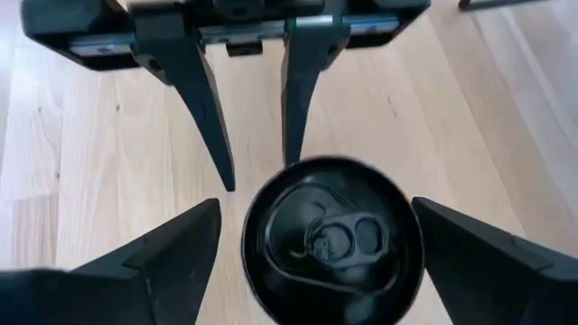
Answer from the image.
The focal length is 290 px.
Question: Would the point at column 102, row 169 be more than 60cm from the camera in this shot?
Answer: no

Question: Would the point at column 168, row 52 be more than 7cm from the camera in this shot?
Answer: yes

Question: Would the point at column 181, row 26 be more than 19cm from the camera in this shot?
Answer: no

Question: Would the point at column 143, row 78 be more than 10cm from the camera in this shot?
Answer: yes

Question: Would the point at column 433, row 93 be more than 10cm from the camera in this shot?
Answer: yes

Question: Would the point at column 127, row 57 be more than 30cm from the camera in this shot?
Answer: no

